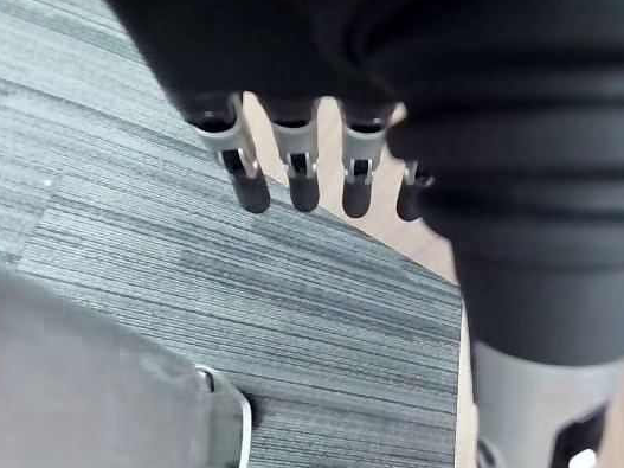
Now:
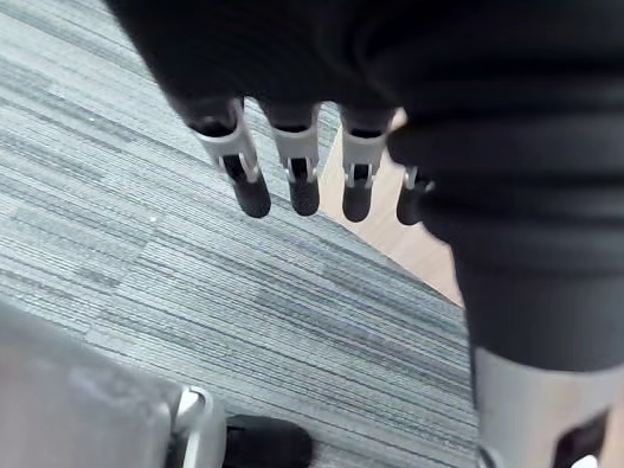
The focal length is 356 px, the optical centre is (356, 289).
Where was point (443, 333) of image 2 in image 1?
[383, 278]
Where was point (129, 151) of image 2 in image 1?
[8, 105]
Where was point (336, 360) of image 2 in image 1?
[275, 317]
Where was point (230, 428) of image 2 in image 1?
hidden
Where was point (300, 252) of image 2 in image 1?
[224, 207]
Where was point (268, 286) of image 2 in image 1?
[191, 246]
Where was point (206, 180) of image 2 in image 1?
[104, 133]
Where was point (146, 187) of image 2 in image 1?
[34, 147]
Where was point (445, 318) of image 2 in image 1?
[385, 263]
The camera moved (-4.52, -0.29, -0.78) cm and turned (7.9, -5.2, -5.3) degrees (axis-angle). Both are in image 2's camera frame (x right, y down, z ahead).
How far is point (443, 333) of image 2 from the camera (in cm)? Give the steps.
In image 1: (383, 278)
Lens distortion: small
Corrected for the turn = (383, 278) rotated by (-7.9, 5.2, 5.3) degrees = (415, 331)
Parallax in x = 415 - 443 = -28 px
Pixels from centre = 415 - 356 = 59 px
Depth = (focal length · move right - pixels from centre · move ahead) / parallax = (356 · (-4.52) - 59 · (-0.78)) / (-28) = (-1609.12 - (-46.02)) / (-28) = -1563.1 / (-28) = 55.8 cm
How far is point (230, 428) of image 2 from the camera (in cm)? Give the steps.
In image 1: hidden, so can't triangulate
Depth by eye ≈ 39.0 cm
